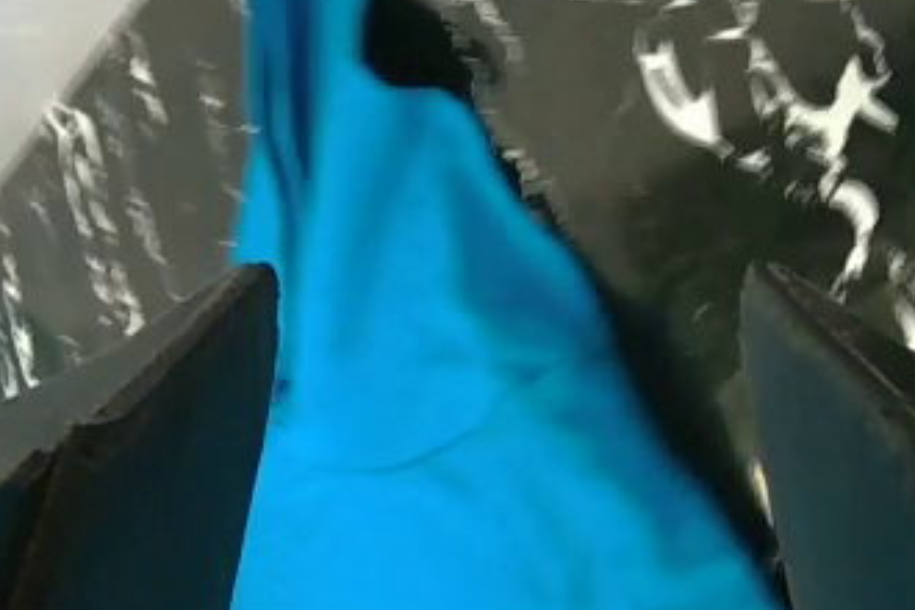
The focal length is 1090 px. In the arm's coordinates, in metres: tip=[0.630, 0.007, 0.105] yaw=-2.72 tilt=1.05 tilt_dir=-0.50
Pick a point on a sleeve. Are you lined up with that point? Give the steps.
Sleeve: pixel (425, 386)
Going straight down, the gripper lands at: (835, 215)
Error right in the picture ≈ -0.121 m
Error up in the picture ≈ -0.061 m
Picture right, in the arm's axes = (cos(yaw), sin(yaw)) = (cos(-2.72), sin(-2.72)) = (-0.912, -0.409)
Picture up, in the arm's axes = (-sin(yaw), cos(yaw)) = (0.409, -0.912)
Move = error right · picture right + error up · picture up = -0.121 · (-0.912, -0.409) + (-0.061) · (0.409, -0.912) = (0.085, 0.105) m
Target = tip + move = (0.630, 0.007) + (0.085, 0.105) = (0.715, 0.112) m
Length of the move = √(0.085² + 0.105²) = 0.135 m
Lined up (within 0.02 m)? 0.135 ≥ 0.02, so no
